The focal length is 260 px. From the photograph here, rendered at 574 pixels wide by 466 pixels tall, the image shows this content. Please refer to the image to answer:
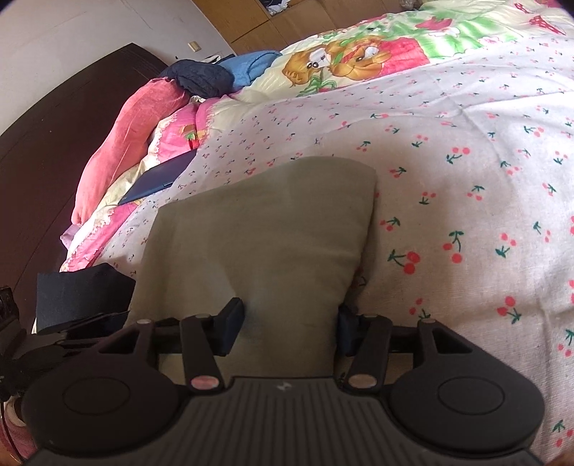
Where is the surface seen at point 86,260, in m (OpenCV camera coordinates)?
(-0.439, 0.046, 0.482)

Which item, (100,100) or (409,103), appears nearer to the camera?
(409,103)

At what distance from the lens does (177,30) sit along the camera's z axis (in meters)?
1.31

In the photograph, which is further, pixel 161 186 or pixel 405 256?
pixel 161 186

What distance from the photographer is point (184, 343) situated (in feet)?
0.24

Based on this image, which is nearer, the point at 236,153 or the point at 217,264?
the point at 217,264

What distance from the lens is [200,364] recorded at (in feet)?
0.20

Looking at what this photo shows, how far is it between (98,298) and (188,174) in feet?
0.89

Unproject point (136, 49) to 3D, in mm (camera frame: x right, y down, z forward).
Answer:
(-769, -1004, 975)

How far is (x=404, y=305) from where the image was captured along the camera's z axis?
0.12 meters

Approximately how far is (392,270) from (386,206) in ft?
0.14

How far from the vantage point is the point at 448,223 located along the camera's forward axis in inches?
4.89

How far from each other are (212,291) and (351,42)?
583 mm

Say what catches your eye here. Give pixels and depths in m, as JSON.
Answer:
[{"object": "quilt", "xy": [466, 186], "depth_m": 0.127}, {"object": "pants", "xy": [266, 229], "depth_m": 0.156}]

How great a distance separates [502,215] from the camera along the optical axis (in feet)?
0.36

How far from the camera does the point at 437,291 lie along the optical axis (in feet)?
0.36

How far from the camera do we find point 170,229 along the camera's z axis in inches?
7.90

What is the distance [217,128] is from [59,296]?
17.56 inches
